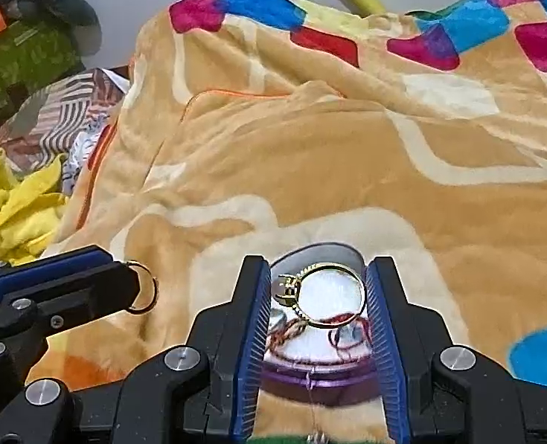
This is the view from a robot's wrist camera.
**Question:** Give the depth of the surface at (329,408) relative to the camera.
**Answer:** 22.9 centimetres

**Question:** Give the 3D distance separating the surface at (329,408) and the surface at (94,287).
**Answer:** 13.9 centimetres

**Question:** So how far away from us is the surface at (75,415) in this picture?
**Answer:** 7.2 centimetres

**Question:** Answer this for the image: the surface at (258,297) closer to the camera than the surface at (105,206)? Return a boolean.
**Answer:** true

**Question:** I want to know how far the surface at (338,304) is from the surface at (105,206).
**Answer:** 40.1 centimetres

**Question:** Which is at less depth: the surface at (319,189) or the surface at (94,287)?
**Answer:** the surface at (94,287)

